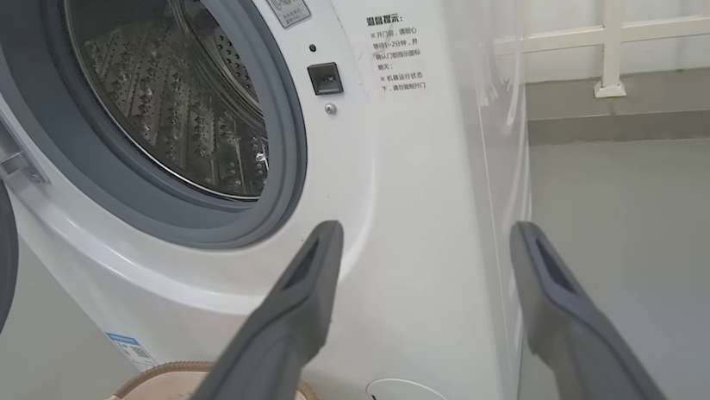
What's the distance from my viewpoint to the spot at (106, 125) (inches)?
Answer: roughly 19.8 inches
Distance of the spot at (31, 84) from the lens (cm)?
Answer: roughly 42.8 centimetres
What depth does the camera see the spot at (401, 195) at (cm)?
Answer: roughly 28.9 centimetres
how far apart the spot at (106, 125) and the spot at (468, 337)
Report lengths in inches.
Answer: roughly 17.6 inches
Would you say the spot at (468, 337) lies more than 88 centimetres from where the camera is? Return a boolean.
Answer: false
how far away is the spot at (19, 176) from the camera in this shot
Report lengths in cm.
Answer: roughly 48.2 centimetres
